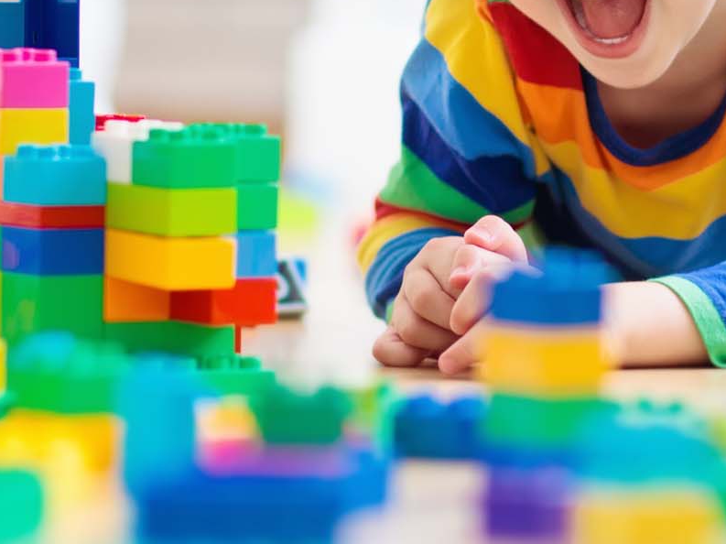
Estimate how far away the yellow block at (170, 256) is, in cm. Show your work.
Endpoints: (104, 258), (235, 265)
Real size ≈ 5.0 cm
Apparent size = √((235 − 104)² + (265 − 258)²) = 131 px
Focal length ≈ 3290 px
Depth = focal length × real size ÷ apparent size = 3290 × 5.0 ÷ 131 = 125.6 cm
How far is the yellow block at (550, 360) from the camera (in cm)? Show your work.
Endpoints: (479, 360), (606, 364)
Real size ≈ 4.4 cm
Apparent size = √((606 − 479)² + (364 − 360)²) = 127 px
Depth = focal length × real size ÷ apparent size = 3290 × 4.4 ÷ 127 = 114.0 cm
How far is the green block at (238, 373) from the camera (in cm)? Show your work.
Endpoints: (200, 372), (276, 379)
Real size ≈ 2.9 cm
Apparent size = √((276 − 200)² + (379 − 372)²) = 76 px
Depth = focal length × real size ÷ apparent size = 3290 × 2.9 ÷ 76 = 125.5 cm
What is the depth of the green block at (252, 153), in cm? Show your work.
Endpoints: (252, 124), (252, 183)
Real size ≈ 2.3 cm
Apparent size = 183 − 124 = 59 px
Depth = focal length × real size ÷ apparent size = 3290 × 2.3 ÷ 59 = 128.3 cm
